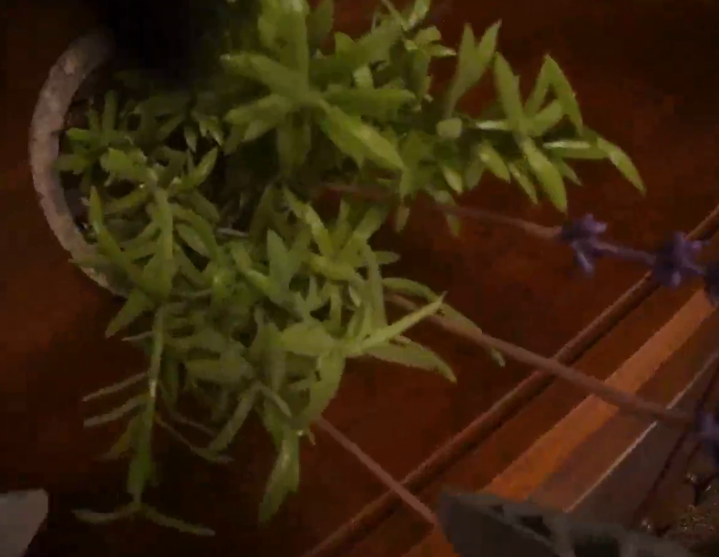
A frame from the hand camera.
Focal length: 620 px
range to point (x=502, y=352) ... 197 millimeters
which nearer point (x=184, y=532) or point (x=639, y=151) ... point (x=184, y=532)
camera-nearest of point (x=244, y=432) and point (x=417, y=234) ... point (x=244, y=432)
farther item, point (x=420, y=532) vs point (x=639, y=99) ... point (x=639, y=99)
